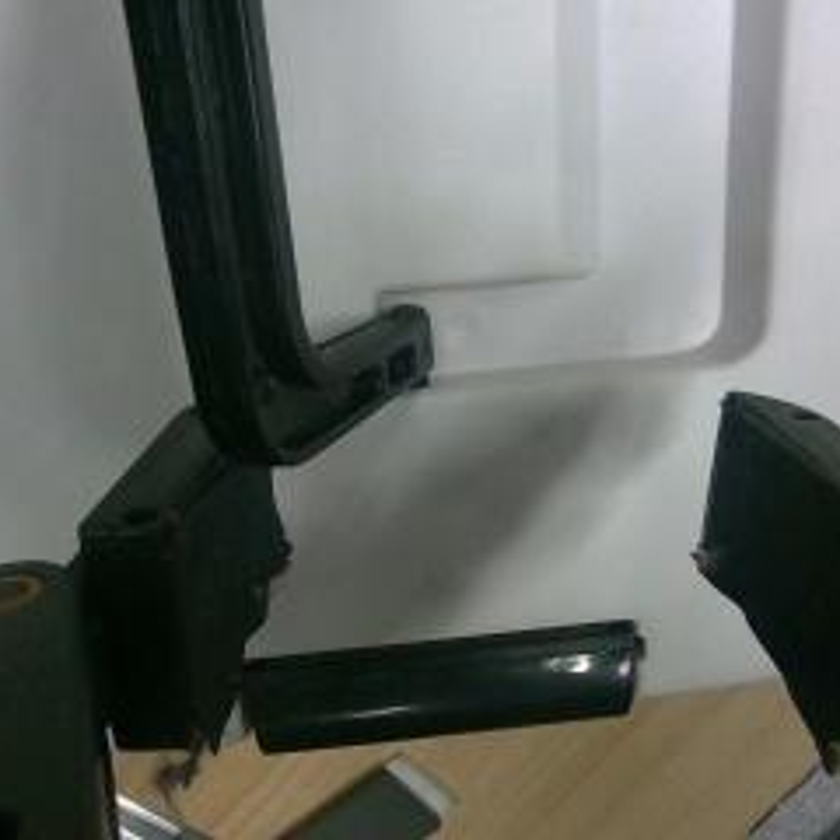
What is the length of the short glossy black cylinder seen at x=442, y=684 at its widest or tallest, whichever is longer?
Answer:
0.069 metres
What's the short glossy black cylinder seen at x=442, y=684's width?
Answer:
0.017 metres
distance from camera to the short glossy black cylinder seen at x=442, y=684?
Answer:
0.133 metres
